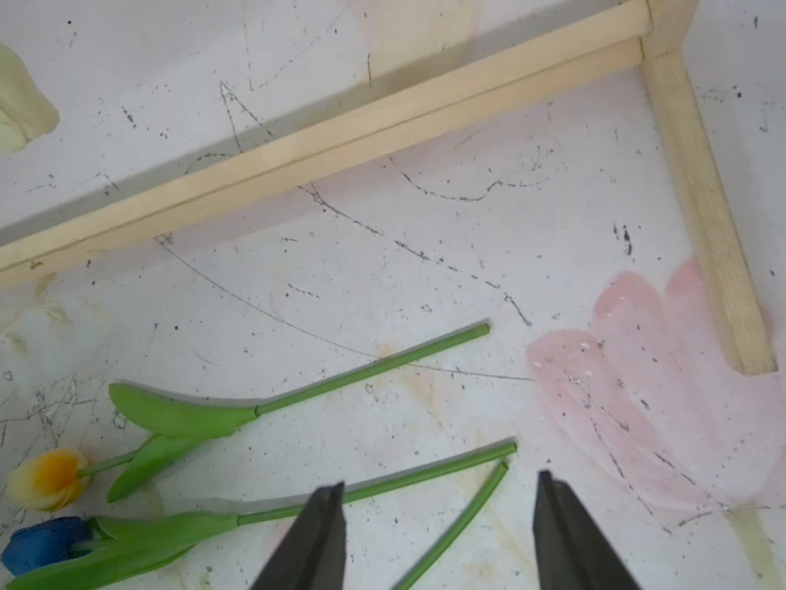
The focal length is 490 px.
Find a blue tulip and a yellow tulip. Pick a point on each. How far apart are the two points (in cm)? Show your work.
Blue tulip: at (48, 543), depth ≈ 28.2 cm
Yellow tulip: at (43, 483), depth ≈ 28.9 cm
Gap in the image plane ≈ 3.0 cm
Depth gap = 28.9 - 28.2 = 0.7 cm
Total distance = √(gap in the image plane² + depth gap²) = √(3.0² + 0.7²) = 3.1 cm
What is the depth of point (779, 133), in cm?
20.7
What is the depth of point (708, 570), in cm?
20.2
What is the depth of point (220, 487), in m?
0.28
